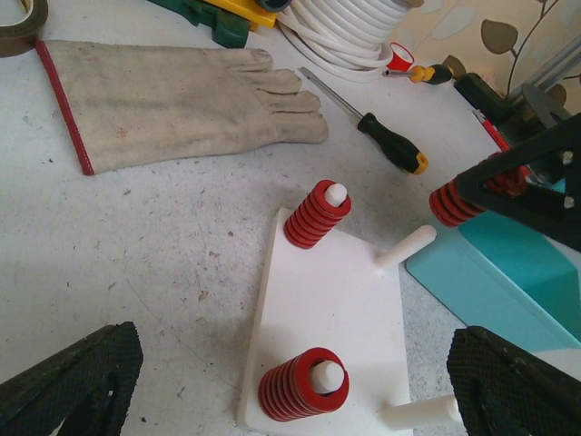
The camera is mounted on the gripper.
In the wrist camera, up or down from the end effector centerline, how far is the glove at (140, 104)?
A. 4 centimetres down
B. 4 centimetres up
B. 4 centimetres up
Determine whether the glove is positioned to the right of the gripper in the frame.
A. Yes
B. No
B. No
Tell me the gap between the fingertips and the large red spring at (315, 217).
A. 8 centimetres
B. 16 centimetres
B. 16 centimetres
Is it a move to the right to line the TCP up with the white base plate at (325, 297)?
A. No
B. Yes
B. Yes
fingers to the tape roll at (19, 35) how far
A. 18 centimetres
B. 11 centimetres
C. 52 centimetres
D. 31 centimetres
D. 31 centimetres
How much distance separates the camera from the glove?
A. 51 centimetres
B. 14 centimetres
C. 27 centimetres
C. 27 centimetres
what sideways move puts the gripper in line with the white peg at (424, 235)?
A. 9 centimetres left
B. 9 centimetres right
B. 9 centimetres right
Given the gripper's current pointing direction, how far ahead of the fingertips is the white peg at (424, 235)?
A. 8 centimetres
B. 5 centimetres
C. 11 centimetres
D. 16 centimetres
D. 16 centimetres
